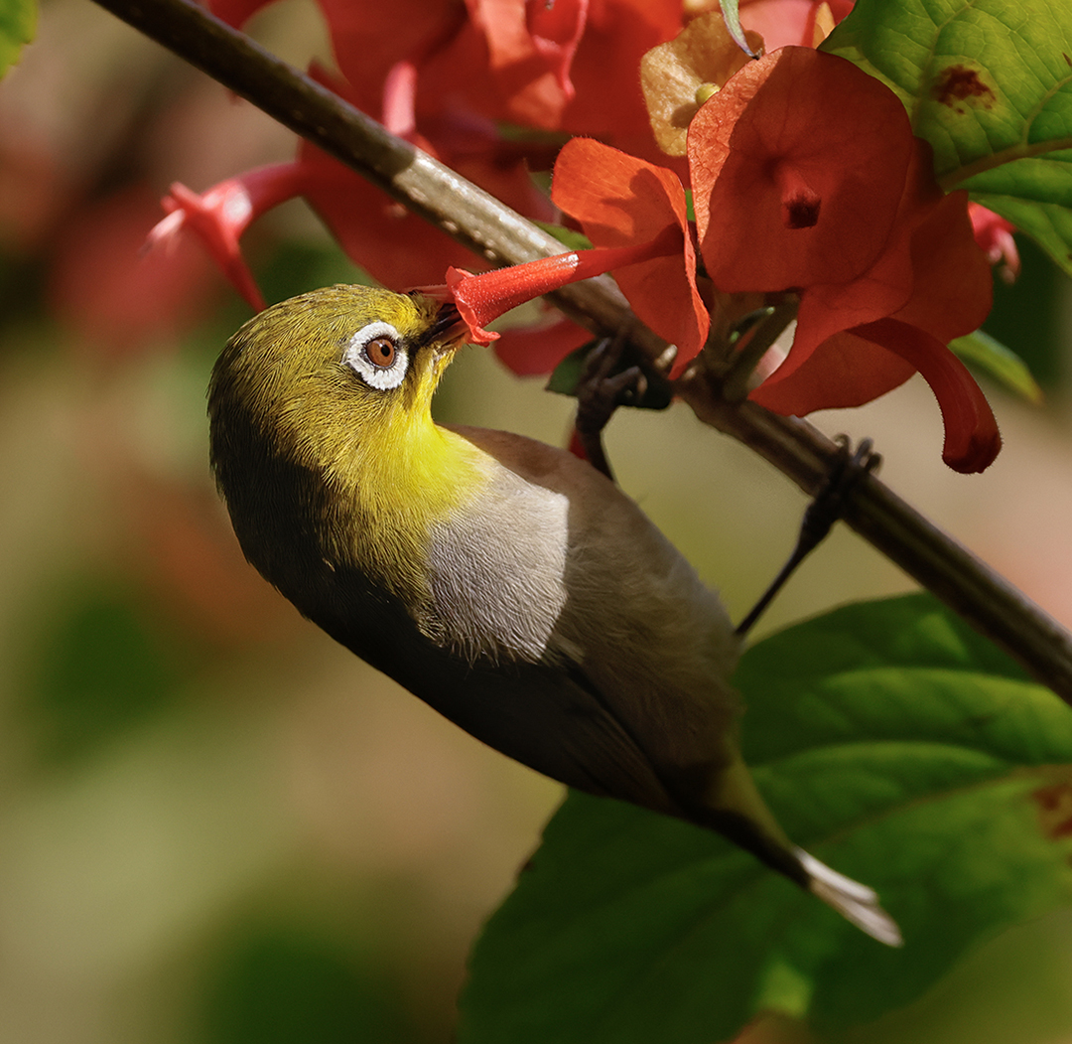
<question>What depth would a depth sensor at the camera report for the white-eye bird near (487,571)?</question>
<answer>About 177mm.</answer>
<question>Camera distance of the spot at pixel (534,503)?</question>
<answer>About 182mm.</answer>
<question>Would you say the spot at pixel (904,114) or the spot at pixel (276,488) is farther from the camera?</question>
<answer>The spot at pixel (276,488).</answer>
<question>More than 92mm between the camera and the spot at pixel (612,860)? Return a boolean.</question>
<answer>True</answer>
